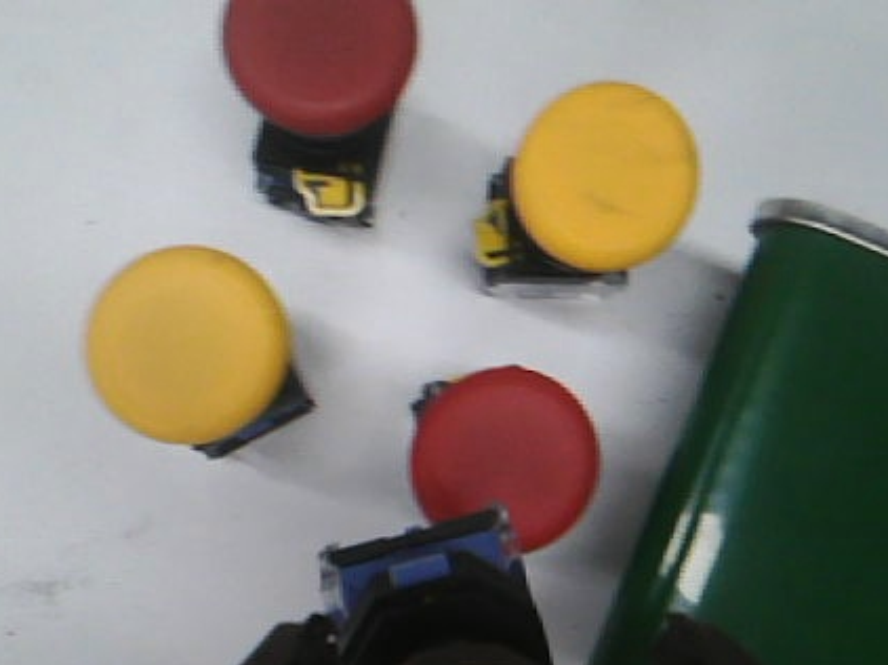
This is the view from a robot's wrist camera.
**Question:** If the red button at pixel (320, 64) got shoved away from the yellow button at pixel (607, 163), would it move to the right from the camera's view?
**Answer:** no

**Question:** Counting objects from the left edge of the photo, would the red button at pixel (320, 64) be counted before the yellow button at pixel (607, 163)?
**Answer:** yes

